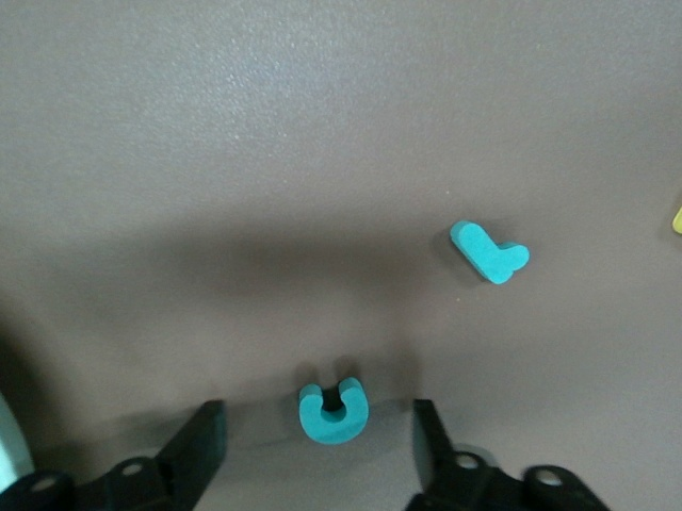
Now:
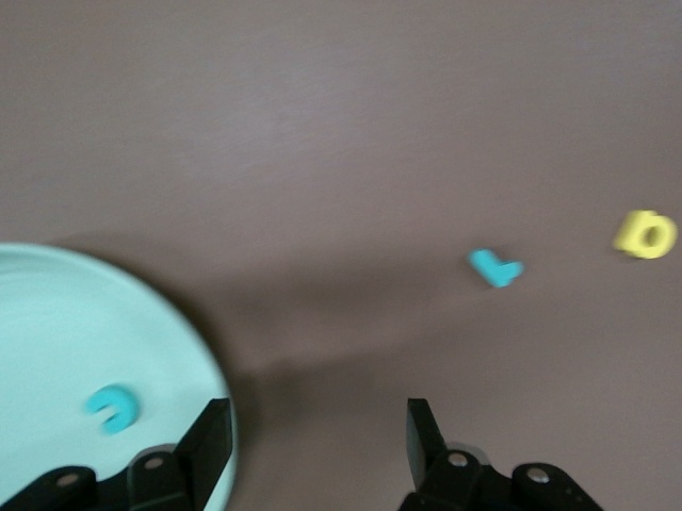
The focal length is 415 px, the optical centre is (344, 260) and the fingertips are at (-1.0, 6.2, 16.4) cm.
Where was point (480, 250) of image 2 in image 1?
[469, 223]
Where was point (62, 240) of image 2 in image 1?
out of view
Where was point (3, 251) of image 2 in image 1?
out of view
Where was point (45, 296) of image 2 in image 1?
out of view
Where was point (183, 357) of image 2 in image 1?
out of view
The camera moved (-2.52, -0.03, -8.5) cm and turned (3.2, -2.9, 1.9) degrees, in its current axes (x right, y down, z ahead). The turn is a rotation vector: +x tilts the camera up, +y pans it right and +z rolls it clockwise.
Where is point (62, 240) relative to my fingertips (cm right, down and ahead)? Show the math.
Match in image 1: out of view, so can't triangulate
Depth ≈ 21.1 cm
Right of the camera ≈ -14.5 cm
Down from the camera ≈ -1.0 cm
Offset = (right, down, depth) - fingertips = (-14.5, -1.0, 21.1) - (-1.0, 6.2, 16.4) = (-13.5, -7.2, 4.7) cm
If I closed now, would that point be between the fingertips? no
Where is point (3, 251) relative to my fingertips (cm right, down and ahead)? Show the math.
Match in image 1: out of view, so can't triangulate
Depth ≈ 18.8 cm
Right of the camera ≈ -15.6 cm
Down from the camera ≈ -0.4 cm
Offset = (right, down, depth) - fingertips = (-15.6, -0.4, 18.8) - (-1.0, 6.2, 16.4) = (-14.6, -6.6, 2.4) cm
If I closed now, would that point be between the fingertips? no
